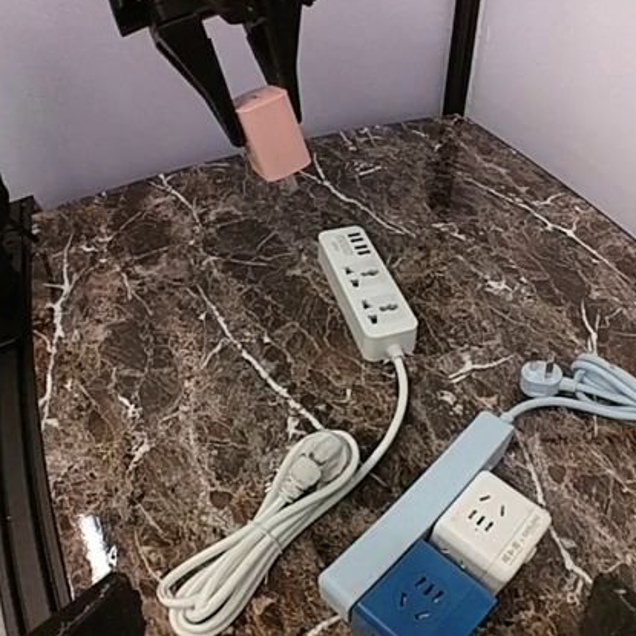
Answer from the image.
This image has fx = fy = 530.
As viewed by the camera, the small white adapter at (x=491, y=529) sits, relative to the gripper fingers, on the right.
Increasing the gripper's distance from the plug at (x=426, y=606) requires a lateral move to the left.
